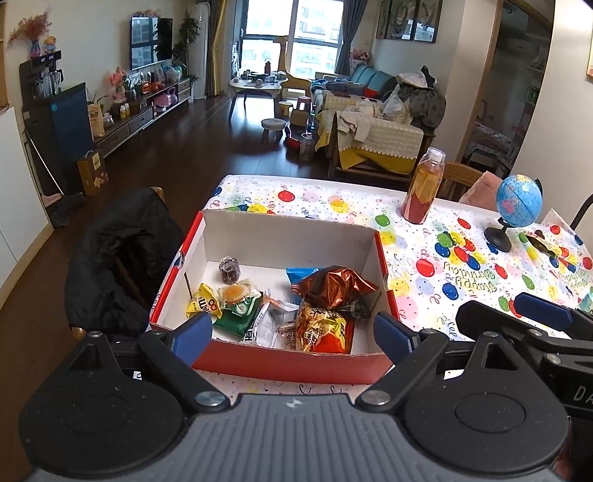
Need depth of the spot at (x=346, y=199) from the camera. Answer in a sentence.
From the viewpoint of this photo, the spot at (x=346, y=199) is 0.69 meters away.
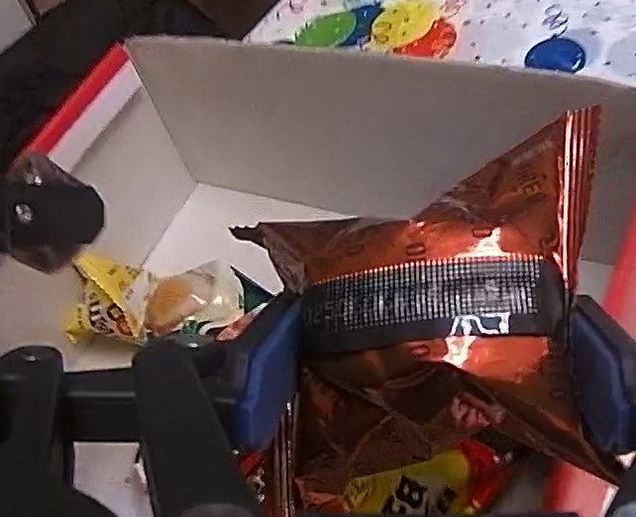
Need depth of the spot at (x=307, y=140) from the camera. Answer in a sentence.
From the viewpoint of this photo, the spot at (x=307, y=140) is 0.36 meters away.
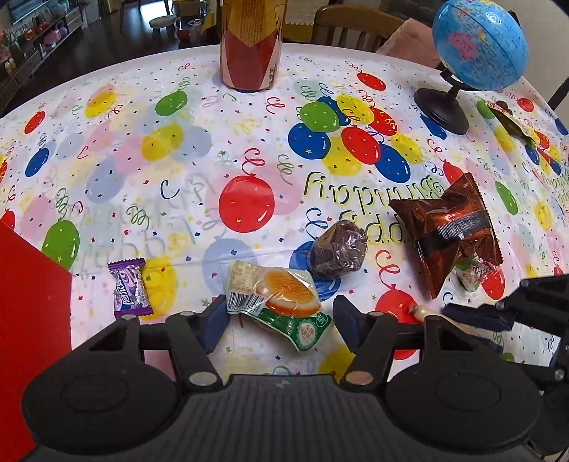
Need depth of the spot at (x=328, y=106) from the camera. Answer in a sentence.
From the viewpoint of this photo, the spot at (x=328, y=106) is 0.27 meters away.
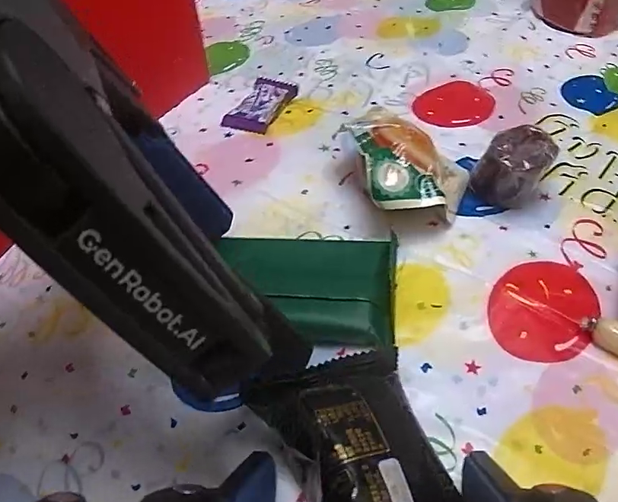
Need depth of the spot at (x=242, y=57) from the camera. Answer in a sentence.
From the viewpoint of this photo, the spot at (x=242, y=57) is 0.37 meters away.
